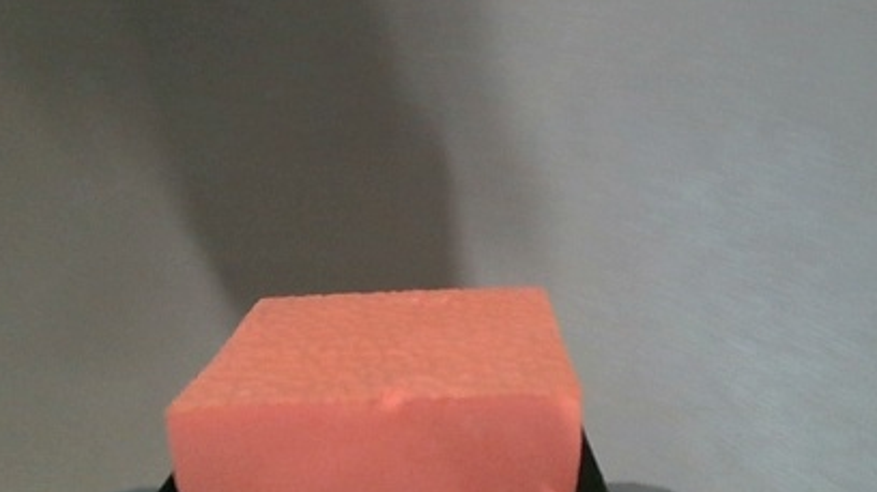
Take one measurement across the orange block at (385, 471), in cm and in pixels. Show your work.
Physical span ≈ 5.6 cm
Edges: (176, 479), (576, 464)
Span in pixels = √((576 - 176)² + (479 - 464)²) = 400 px
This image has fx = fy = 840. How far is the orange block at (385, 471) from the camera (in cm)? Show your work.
Distance from the camera = focal length · physical span / span in pixels = 840 · 5.6 / 400 = 11.8 cm
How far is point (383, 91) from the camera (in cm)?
22.9
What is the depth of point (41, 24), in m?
0.234
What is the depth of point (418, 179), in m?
0.231
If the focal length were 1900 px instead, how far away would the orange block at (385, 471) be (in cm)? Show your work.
Distance from the camera = focal length · physical span / span in pixels = 1900 · 5.6 / 400 = 26.6 cm
